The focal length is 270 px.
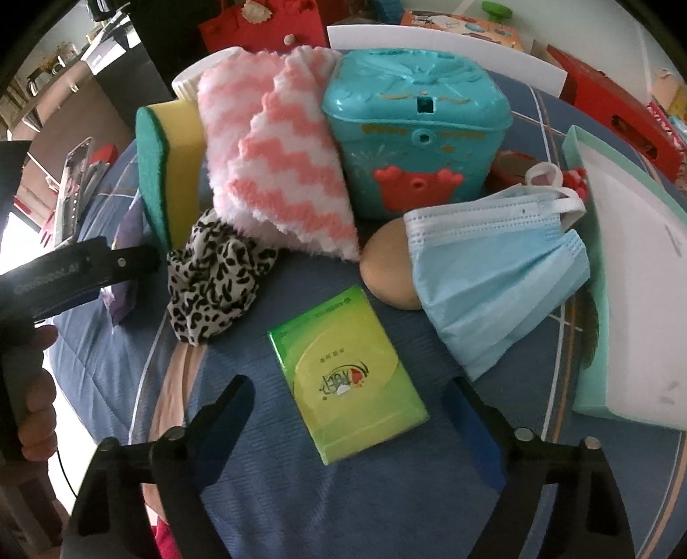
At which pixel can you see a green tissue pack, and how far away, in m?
[347, 375], 0.102 m

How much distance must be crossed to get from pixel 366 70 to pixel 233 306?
0.442 ft

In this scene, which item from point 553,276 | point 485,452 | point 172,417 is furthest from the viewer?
point 172,417

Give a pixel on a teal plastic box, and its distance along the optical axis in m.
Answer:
[412,129], 0.091 m

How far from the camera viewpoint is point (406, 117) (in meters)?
0.087

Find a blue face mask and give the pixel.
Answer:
[496,274]

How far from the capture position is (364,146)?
0.106 m

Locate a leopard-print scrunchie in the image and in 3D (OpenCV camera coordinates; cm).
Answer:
(215,283), at (-6.6, 0.1, 12.7)

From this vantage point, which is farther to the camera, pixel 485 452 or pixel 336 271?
pixel 336 271

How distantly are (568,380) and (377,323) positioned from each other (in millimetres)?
117

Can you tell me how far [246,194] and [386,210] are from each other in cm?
7.8

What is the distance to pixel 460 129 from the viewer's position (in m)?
0.086

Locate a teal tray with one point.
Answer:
(640, 274)

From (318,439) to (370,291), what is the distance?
0.253 feet

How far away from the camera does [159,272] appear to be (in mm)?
169

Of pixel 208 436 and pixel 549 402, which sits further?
pixel 549 402

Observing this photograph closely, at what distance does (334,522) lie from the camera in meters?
0.091

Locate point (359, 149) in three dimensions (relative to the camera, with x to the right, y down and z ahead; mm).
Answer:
(7, -57, 108)

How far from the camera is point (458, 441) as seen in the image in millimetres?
102

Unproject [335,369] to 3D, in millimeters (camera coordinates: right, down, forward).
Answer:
(-3, 36, 103)

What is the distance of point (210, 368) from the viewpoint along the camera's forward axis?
13.4 centimetres

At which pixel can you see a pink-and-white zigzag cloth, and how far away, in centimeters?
[276,169], 10.1 centimeters

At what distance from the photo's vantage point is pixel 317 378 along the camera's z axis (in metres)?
0.103
